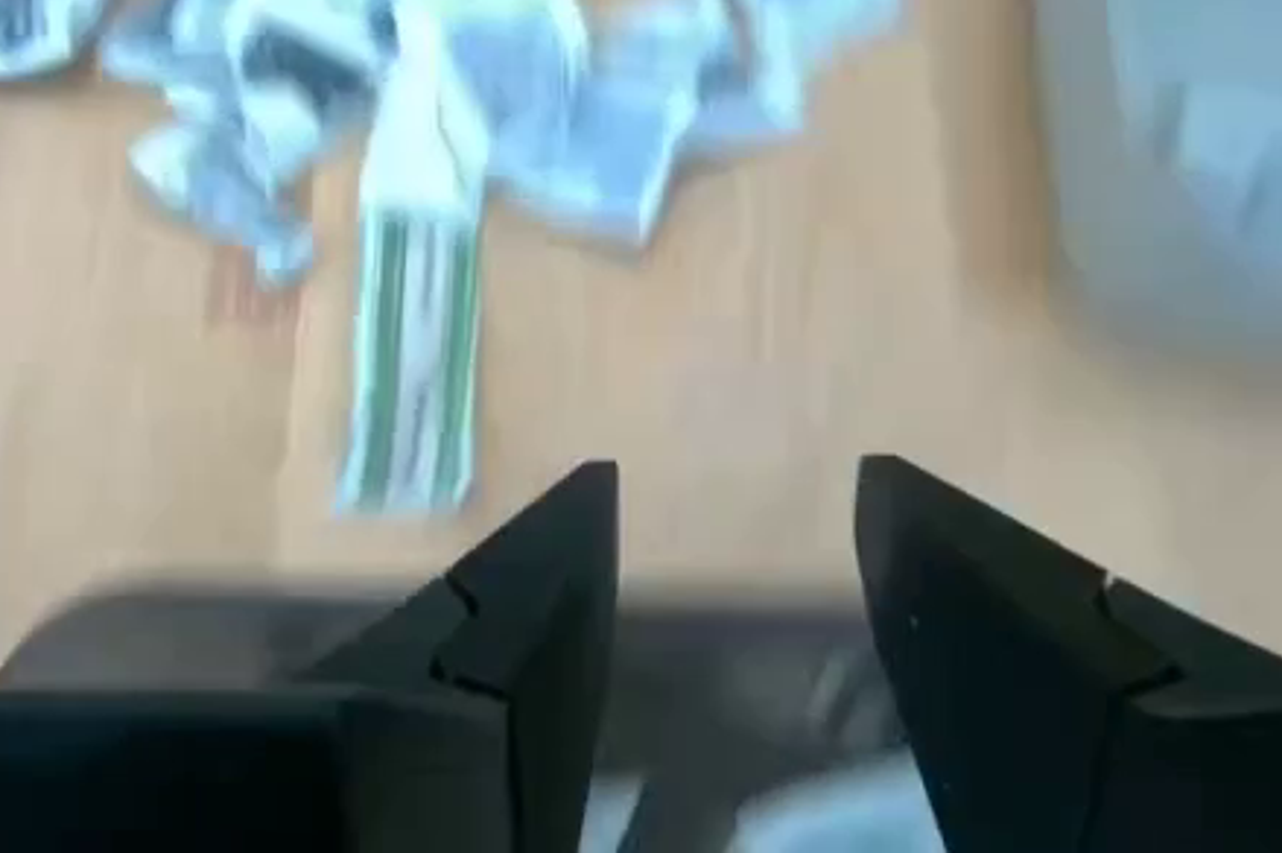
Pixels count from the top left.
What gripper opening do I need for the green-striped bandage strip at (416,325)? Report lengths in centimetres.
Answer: The green-striped bandage strip at (416,325): about 3.1 centimetres.
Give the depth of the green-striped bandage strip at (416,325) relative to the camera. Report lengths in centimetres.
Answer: It's roughly 25.9 centimetres from the lens.
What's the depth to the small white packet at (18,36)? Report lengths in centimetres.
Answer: Roughly 28.3 centimetres from the viewpoint.
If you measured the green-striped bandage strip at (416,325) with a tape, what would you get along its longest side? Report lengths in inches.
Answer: 3.2 inches.
